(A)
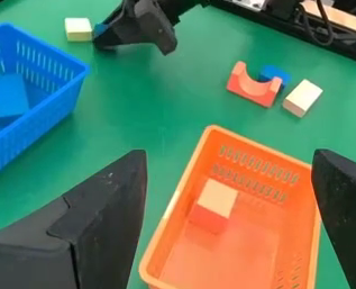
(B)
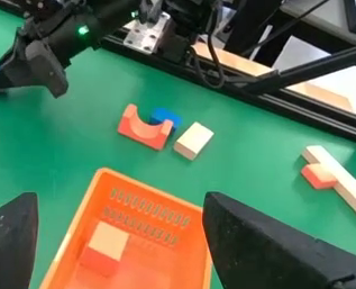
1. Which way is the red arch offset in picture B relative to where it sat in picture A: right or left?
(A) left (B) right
(A) left
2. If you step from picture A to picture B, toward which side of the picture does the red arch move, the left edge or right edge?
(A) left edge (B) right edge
(A) left edge
